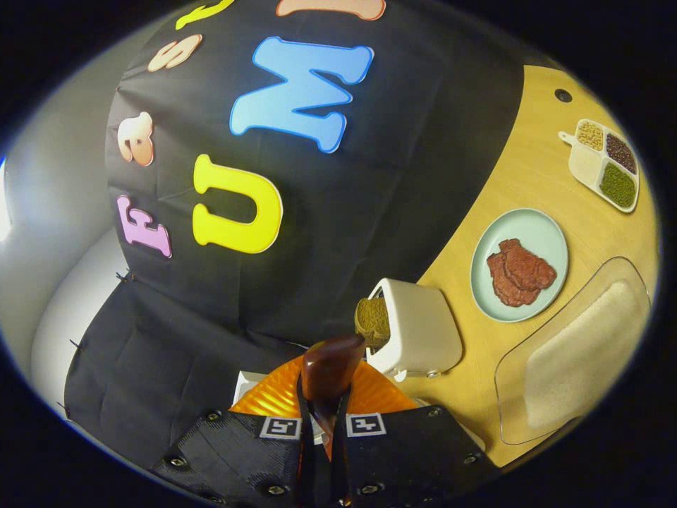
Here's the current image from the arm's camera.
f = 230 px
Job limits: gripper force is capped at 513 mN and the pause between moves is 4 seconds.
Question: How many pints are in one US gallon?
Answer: 8 pints

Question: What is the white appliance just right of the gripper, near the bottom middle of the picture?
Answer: A toaster

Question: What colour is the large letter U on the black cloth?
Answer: Yellow

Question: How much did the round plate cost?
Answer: Can't tell from the photo

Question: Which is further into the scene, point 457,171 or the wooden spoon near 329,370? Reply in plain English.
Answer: I think point 457,171.

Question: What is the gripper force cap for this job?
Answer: The gripper force is capped at 513 mN.

